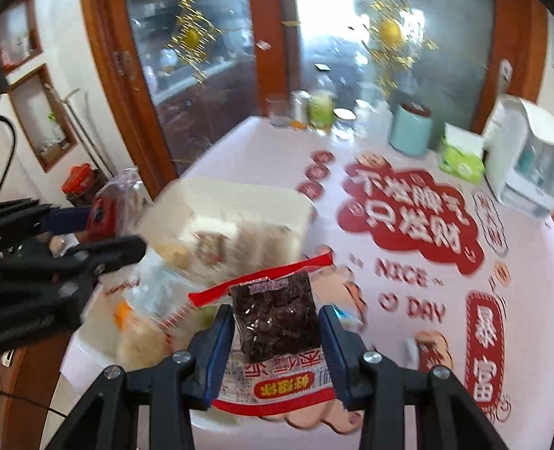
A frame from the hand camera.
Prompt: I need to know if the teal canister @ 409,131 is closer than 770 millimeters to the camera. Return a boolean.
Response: True

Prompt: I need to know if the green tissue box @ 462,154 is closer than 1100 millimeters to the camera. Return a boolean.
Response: True

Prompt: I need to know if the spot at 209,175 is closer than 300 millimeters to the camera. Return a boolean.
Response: False

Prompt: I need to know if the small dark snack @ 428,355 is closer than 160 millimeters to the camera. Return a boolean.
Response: False

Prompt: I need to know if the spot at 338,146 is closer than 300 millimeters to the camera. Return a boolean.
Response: False

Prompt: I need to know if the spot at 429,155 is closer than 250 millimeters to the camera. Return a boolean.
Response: False

